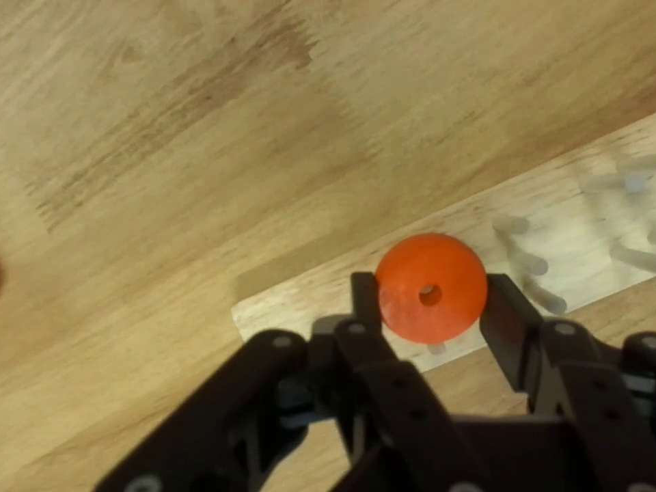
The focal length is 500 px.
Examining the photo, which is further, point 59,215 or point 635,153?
point 59,215

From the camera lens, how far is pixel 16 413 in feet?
0.729

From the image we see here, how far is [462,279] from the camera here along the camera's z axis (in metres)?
0.159

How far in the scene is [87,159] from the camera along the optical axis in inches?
8.21

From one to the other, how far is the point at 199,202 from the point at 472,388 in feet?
0.439

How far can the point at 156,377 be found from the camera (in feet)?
0.702

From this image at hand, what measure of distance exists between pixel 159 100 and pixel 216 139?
0.028 metres

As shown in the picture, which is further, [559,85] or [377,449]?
[559,85]

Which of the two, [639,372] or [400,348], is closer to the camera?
[639,372]

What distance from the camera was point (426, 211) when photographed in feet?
0.644

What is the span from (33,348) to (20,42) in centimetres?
12.7

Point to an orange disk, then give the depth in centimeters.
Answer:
(431, 262), 15.7 centimeters

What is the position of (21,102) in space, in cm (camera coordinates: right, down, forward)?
(-12.6, -5.9, 20.9)

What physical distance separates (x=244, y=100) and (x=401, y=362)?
0.135 metres

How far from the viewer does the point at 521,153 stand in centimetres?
19.1

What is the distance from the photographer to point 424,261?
15.7cm

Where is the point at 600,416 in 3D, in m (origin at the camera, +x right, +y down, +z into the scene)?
(0.048, 0.030, 0.087)

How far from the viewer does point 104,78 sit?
20.5 centimetres
